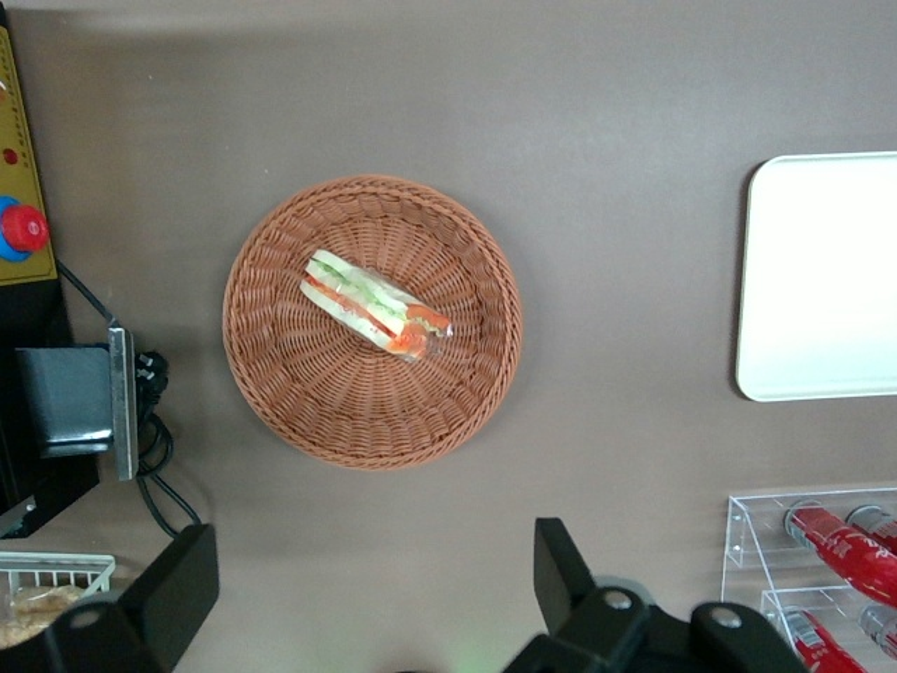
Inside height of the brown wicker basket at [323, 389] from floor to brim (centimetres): 5 centimetres
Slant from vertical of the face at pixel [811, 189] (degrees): 89 degrees
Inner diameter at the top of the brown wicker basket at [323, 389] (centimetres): 27 centimetres
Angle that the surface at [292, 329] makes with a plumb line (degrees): 81 degrees
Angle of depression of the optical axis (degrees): 79 degrees
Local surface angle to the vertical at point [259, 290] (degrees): 46 degrees
